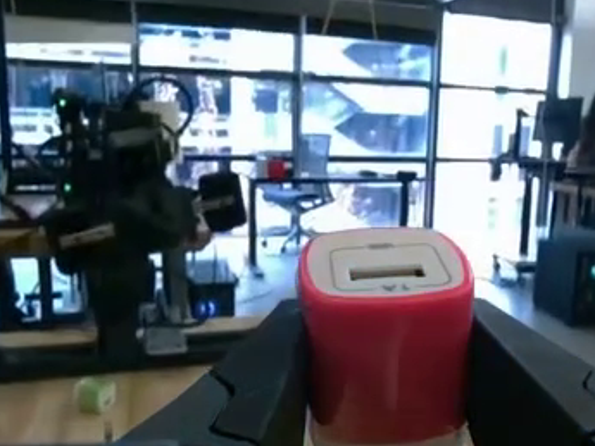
Query: Which is nearer to us in this shot, the small pink-red block at pixel x=385, y=343 or point x=569, y=186?
Result: the small pink-red block at pixel x=385, y=343
Query: At what distance from the camera does point x=485, y=42 appear? A rough figure will do.
Result: roughly 447 cm
Query: Distance, point x=216, y=229 to point x=569, y=186? A rough figure will do.
Result: roughly 341 cm
Query: Is point x=259, y=105 out past 300 cm from the camera? Reply YES or NO.
Result: YES
Query: Point x=131, y=23 is further than point x=216, y=229 by how much? A rough figure will do.
Result: roughly 348 cm
Query: distance from camera to point x=131, y=42? A rough figure will do.
Result: roughly 409 cm
Query: Estimate the distance between the camera and point x=354, y=31. A rough figure will do.
Result: roughly 436 cm
Query: how far point x=259, y=105 from point x=131, y=23
A rough figure will do.
Result: roughly 105 cm
